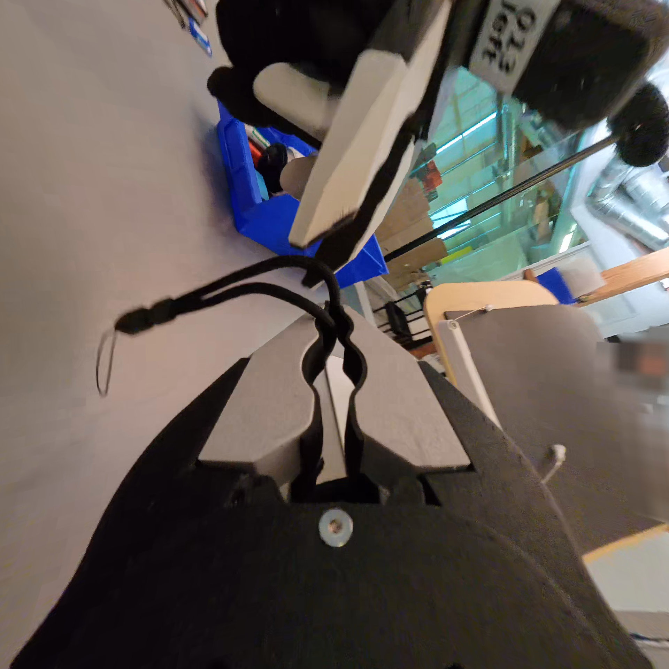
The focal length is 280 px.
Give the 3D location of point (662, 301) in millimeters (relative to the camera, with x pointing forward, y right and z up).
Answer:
(2931, 3422, 344)

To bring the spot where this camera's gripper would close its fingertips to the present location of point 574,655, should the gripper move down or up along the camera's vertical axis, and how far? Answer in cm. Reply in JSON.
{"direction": "down", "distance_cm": 5.7}

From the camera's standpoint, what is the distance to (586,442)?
0.341 meters

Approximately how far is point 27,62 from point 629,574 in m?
5.212

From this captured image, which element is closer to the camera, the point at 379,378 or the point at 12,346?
the point at 379,378

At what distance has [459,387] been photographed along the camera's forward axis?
0.337 meters

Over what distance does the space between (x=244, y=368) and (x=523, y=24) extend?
0.199 metres

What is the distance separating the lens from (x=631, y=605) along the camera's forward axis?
9.774 ft

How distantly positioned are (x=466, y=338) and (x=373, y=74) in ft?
1.101

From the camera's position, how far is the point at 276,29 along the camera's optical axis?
0.111 m

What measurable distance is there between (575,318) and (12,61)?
0.674 m

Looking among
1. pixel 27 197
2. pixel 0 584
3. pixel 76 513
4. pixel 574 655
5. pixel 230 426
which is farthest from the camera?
pixel 27 197

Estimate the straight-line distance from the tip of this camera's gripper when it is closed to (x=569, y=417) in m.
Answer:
0.375

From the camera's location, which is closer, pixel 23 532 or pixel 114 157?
pixel 23 532

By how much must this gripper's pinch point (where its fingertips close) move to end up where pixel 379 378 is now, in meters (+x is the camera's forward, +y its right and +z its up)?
(-0.065, 0.014, -0.028)

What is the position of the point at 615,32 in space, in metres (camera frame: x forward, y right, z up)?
(0.113, 0.113, 0.121)

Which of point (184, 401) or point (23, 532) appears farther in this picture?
point (184, 401)

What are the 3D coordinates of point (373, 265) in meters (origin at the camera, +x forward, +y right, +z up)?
(0.491, 0.068, 0.120)

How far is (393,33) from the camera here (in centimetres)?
8.7

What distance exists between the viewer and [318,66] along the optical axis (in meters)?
0.107

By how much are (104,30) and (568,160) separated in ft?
6.510

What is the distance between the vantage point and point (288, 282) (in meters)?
0.407

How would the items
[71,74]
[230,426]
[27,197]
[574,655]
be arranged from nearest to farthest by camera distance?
[574,655] → [230,426] → [27,197] → [71,74]

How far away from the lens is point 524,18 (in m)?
0.129

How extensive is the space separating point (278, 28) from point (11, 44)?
241 mm

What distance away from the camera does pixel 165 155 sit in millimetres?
289

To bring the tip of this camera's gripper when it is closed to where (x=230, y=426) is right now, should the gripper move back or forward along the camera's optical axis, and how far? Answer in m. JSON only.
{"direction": "back", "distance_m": 0.080}
